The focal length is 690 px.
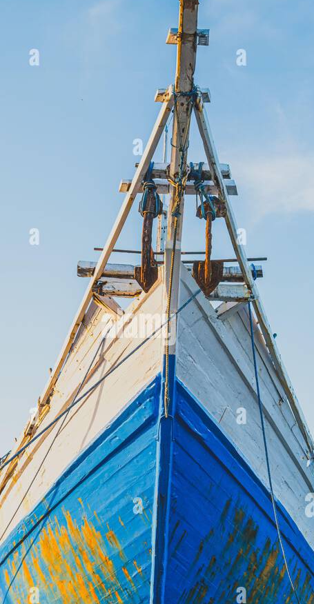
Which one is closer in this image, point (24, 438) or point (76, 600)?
point (76, 600)

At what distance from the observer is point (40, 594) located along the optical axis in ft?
28.6

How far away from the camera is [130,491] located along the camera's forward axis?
744 cm

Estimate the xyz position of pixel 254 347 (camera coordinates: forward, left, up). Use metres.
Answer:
(8.65, -1.22, -0.57)

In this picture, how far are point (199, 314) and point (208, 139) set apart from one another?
1.91 m

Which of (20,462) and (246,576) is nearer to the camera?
(246,576)

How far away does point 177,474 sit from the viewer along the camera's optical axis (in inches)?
287

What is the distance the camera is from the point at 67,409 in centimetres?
817

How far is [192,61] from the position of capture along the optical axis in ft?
22.3

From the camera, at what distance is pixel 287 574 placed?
29.1 ft

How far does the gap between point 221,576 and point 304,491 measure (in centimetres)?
256

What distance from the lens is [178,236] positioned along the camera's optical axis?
293 inches

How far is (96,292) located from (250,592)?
4.14 m

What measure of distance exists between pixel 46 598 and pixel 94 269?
427 centimetres

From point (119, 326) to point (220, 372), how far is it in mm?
1331

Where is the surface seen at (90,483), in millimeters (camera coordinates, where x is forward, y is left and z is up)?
(7934, 776, -2131)

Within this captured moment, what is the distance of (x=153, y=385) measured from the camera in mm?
7464

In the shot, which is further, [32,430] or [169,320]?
[32,430]

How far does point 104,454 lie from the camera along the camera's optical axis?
25.7 ft

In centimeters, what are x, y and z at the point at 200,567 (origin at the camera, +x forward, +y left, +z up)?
(749, -49, -296)

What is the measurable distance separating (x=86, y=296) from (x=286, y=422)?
3.25 metres
